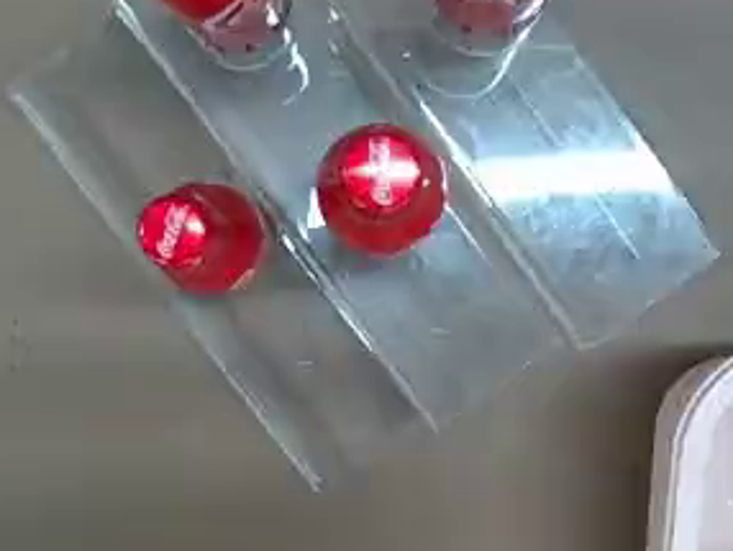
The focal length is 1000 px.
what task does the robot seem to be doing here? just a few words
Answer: picking or placing coke bottles
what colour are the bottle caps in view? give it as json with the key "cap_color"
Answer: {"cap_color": "red"}
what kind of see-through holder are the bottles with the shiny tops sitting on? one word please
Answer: rack
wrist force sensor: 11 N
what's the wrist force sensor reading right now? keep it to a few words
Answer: it reads 11 N
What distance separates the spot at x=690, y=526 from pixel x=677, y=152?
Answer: distance from the spot at x=690, y=526 to pixel x=677, y=152 is roughly 23.0 cm
